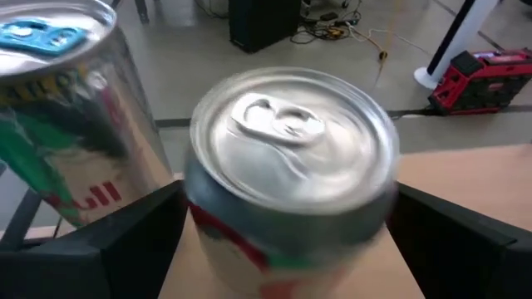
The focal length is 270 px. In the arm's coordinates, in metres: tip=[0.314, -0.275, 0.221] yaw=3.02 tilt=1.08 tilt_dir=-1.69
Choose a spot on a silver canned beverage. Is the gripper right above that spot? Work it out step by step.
Silver canned beverage: pixel (292, 166)
Where the gripper would land: (290, 194)
Gap right in the image ≈ -0.003 m
Gap up in the image ≈ -0.011 m (measured parallel to the ground, though from here the point appears above the landing spot)
Image right, in the arm's axes = (cos(yaw), sin(yaw)) = (cos(3.02), sin(3.02)) = (-0.993, 0.121)
Image up, in the arm's axes = (-sin(yaw), cos(yaw)) = (-0.121, -0.993)
Move = gap right × image right + gap up × image up = -0.003 × (-0.993, 0.121) + (-0.011) × (-0.121, -0.993) = (0.004, 0.011) m
Target = tip + move = (0.314, -0.275) + (0.004, 0.011) = (0.318, -0.264) m
Length of the move = √(0.004² + 0.011²) = 0.012 m
Lined up (within 0.02 m)? 0.012 < 0.02, so yes
